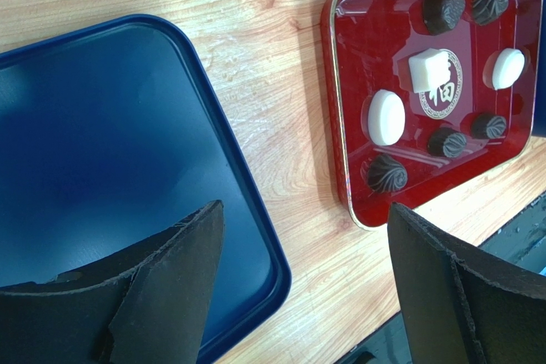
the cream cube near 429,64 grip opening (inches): 1.2
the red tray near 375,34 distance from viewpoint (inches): 9.6
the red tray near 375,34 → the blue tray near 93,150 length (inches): 7.2
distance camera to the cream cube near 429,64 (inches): 10.2
